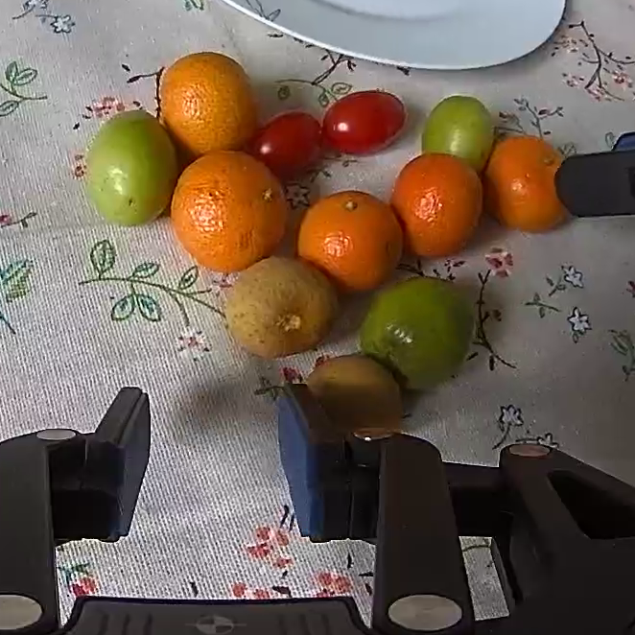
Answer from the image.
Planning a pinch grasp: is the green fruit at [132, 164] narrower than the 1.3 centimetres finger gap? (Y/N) N.
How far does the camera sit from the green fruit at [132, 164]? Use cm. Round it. About 20 centimetres.
